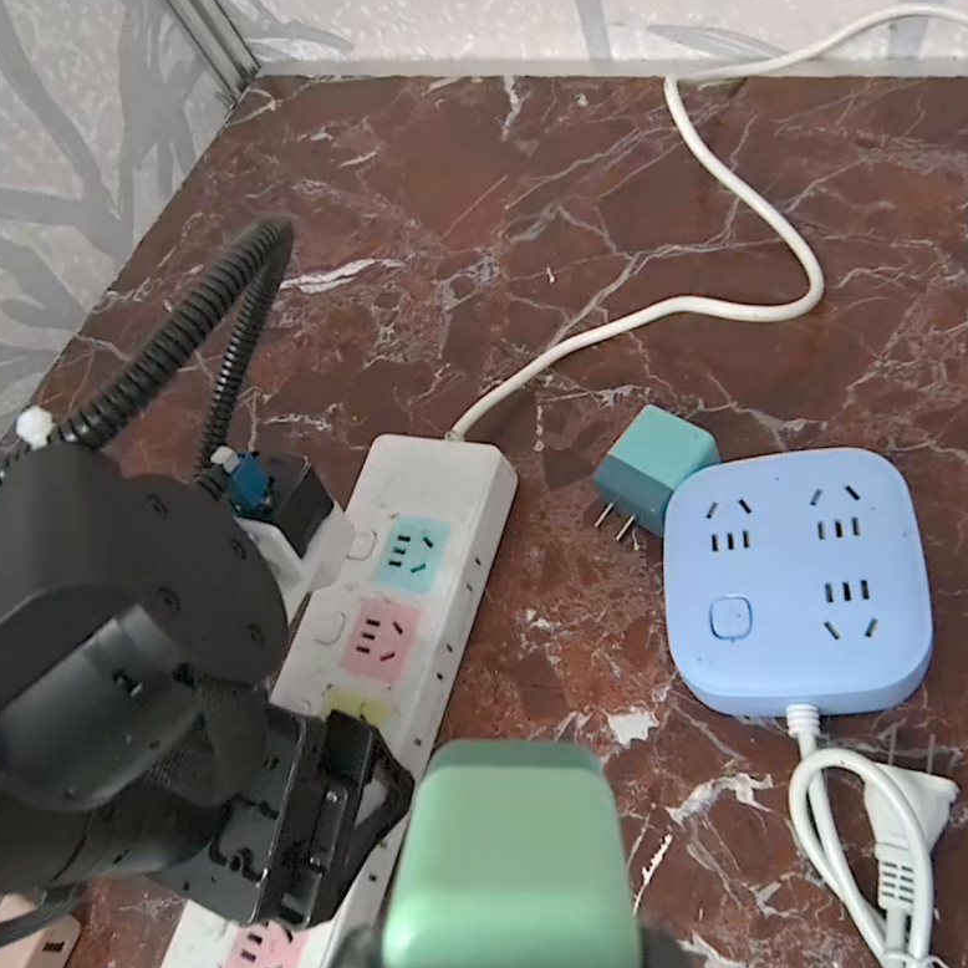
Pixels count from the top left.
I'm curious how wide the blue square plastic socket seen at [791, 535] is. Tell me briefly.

The blue square plastic socket seen at [791, 535]: about 98 millimetres.

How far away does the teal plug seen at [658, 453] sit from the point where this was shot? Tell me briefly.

388 millimetres from the camera.

